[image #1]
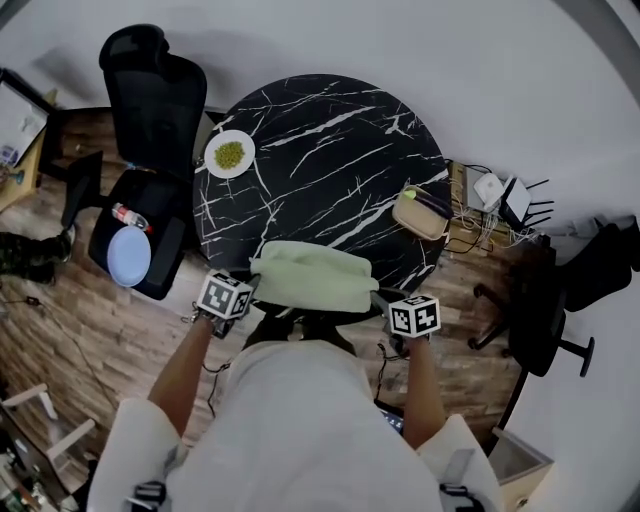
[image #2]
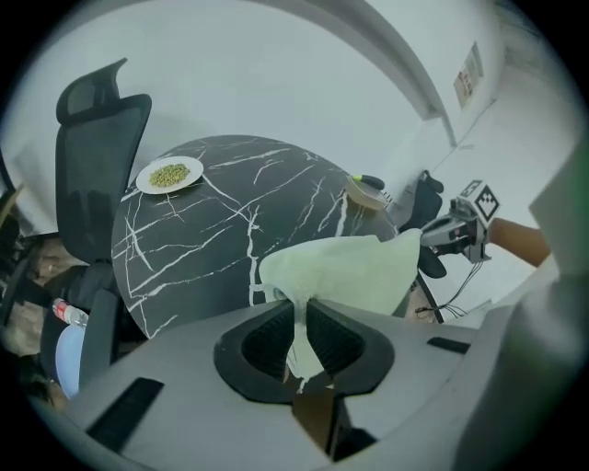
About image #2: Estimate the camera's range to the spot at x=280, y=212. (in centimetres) 28.3 cm
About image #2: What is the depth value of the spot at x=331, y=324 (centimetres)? 7.6 cm
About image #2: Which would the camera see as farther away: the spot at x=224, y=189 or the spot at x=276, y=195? the spot at x=276, y=195
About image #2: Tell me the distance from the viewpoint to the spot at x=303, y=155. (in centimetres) 55.2 cm
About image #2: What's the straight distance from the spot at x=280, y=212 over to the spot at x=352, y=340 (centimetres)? 25.4 cm
